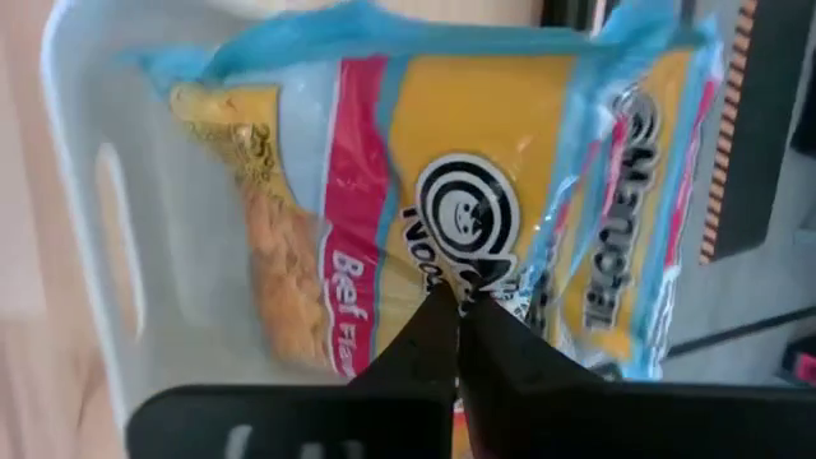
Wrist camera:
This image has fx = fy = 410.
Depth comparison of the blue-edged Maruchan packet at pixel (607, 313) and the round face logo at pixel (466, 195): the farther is the blue-edged Maruchan packet.
